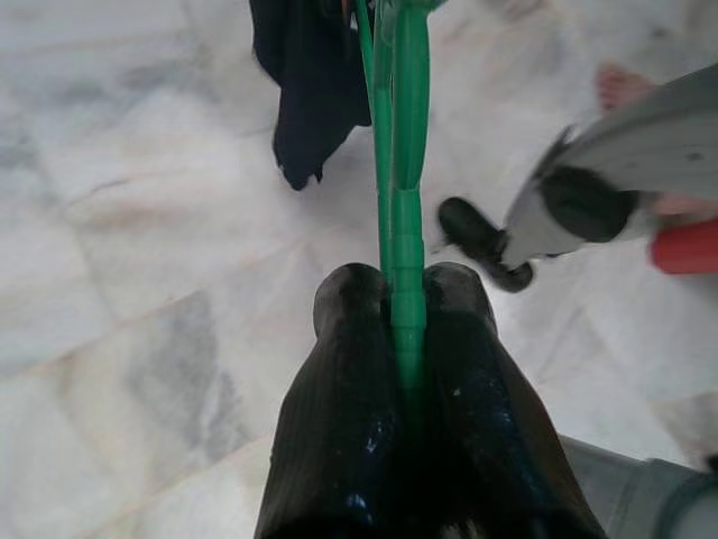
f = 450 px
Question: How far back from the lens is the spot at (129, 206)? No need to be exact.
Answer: 66 cm

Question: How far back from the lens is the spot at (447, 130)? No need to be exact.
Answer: 74 cm

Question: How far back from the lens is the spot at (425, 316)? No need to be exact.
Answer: 7 cm

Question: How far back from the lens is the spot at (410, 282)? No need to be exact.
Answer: 7 cm

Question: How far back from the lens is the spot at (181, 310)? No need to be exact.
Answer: 67 cm

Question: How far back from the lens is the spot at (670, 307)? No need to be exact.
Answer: 81 cm

